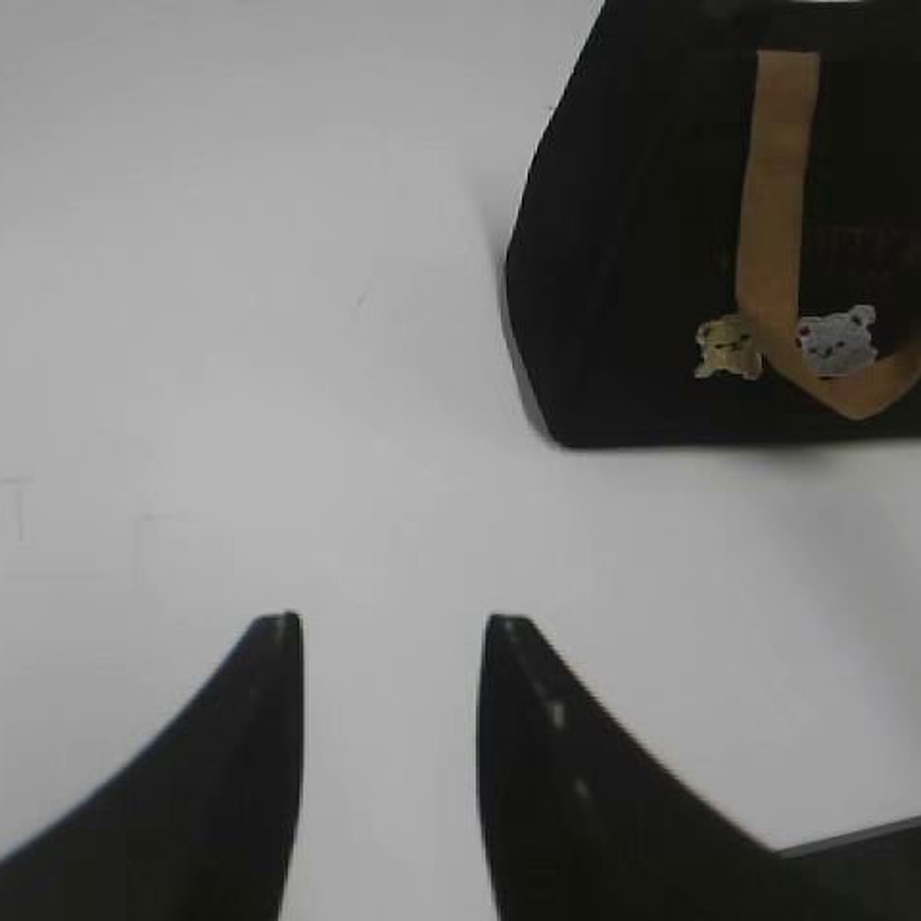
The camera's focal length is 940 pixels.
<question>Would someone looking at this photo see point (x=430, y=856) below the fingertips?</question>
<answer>yes</answer>
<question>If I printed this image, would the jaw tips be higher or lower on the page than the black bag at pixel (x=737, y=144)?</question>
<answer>lower</answer>
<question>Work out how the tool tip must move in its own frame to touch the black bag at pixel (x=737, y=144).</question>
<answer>right 4.3 in, up 2.1 in, forward 8.2 in</answer>
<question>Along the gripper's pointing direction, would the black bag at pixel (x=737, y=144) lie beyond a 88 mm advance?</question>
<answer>yes</answer>
